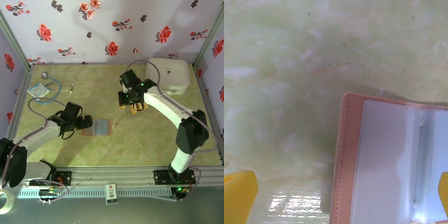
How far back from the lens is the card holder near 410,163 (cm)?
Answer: 15.5 centimetres
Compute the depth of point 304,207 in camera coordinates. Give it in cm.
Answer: 14.0 centimetres
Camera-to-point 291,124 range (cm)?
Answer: 13.7 centimetres
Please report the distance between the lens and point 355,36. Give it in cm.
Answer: 14.7 centimetres
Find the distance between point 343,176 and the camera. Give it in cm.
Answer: 14.5 centimetres
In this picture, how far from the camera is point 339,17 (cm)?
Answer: 14.4 centimetres
